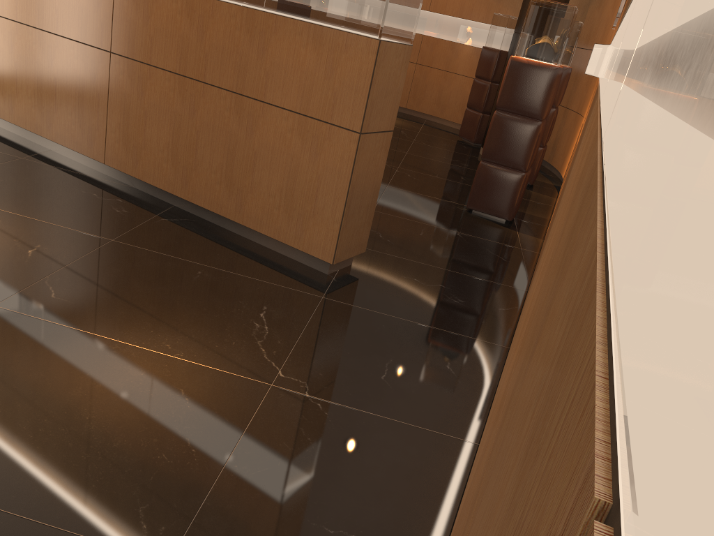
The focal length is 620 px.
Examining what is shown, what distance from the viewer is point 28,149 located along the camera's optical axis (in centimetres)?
504

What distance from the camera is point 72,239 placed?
3.64 metres

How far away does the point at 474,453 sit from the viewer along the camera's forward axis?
2569 millimetres

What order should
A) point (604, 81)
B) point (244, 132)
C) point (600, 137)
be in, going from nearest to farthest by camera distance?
point (600, 137), point (604, 81), point (244, 132)

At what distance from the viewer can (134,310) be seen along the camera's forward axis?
3.05 metres

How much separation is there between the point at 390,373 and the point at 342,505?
953mm

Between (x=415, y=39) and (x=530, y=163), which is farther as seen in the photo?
(x=415, y=39)

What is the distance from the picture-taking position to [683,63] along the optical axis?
34 cm

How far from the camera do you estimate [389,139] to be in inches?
152

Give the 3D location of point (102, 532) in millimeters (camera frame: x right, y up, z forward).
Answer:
(-757, -786, 1842)

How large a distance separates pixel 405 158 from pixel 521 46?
2.61 metres

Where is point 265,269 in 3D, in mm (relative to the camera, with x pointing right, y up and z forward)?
(-569, -6, 3839)

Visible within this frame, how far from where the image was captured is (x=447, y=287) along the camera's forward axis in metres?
4.18

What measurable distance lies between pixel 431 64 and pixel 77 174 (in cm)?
816

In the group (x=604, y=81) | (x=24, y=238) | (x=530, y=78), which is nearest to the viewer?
(x=604, y=81)

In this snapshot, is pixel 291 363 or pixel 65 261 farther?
pixel 65 261

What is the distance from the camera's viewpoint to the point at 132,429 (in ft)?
7.45

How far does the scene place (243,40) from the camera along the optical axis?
3.82m

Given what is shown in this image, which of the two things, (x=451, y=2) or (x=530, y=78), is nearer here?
(x=530, y=78)

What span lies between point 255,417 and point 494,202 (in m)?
4.10

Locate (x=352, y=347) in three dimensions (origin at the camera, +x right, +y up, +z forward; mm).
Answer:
(-23, -409, 3165)

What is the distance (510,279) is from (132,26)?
127 inches

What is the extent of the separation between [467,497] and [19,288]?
2468mm
